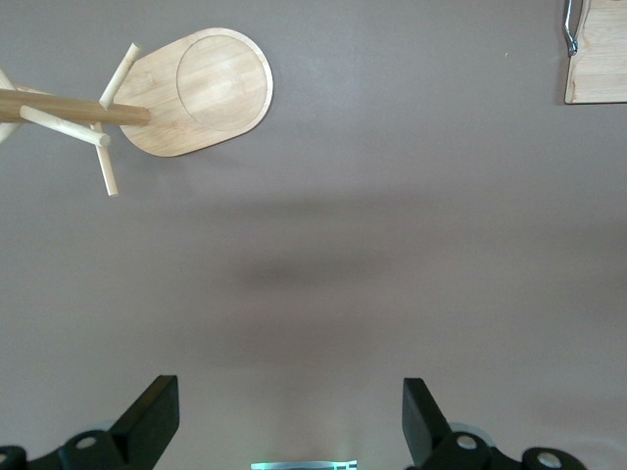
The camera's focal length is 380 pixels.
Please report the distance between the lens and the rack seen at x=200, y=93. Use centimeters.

About 50.3 cm.

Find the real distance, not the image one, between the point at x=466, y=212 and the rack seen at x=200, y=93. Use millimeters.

My estimate is 414 mm.

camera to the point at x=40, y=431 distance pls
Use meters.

0.664 m, roughly.

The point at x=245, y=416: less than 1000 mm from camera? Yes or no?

Yes

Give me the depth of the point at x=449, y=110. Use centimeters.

52.4 cm.

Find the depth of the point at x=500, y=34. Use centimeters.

I'd estimate 49.7 cm.

